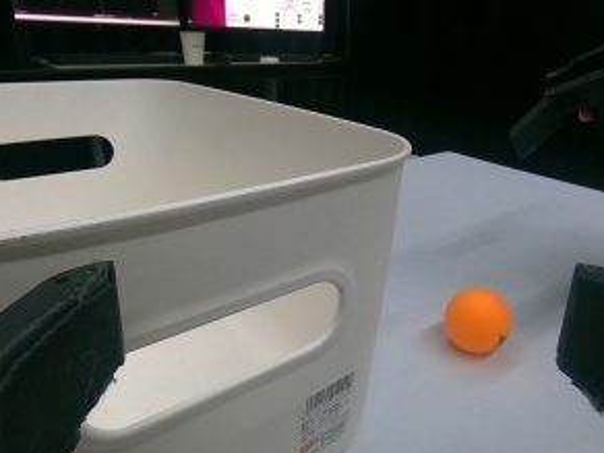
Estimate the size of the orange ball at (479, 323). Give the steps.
Actual span ≈ 3.7 cm
Edge pixels: (454, 298), (499, 343)
Apparent span = √((499 - 454)² + (343 - 298)²) = 64 px
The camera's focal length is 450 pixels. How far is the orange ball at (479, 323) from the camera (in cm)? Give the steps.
Depth = focal length × actual span / apparent span = 450 × 3.7 / 64 = 26.0 cm
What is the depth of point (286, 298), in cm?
26.6
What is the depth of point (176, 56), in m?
1.301
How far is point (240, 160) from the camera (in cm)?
26.4
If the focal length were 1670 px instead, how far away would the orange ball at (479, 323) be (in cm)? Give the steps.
Depth = focal length × actual span / apparent span = 1670 × 3.7 / 64 = 96.5 cm
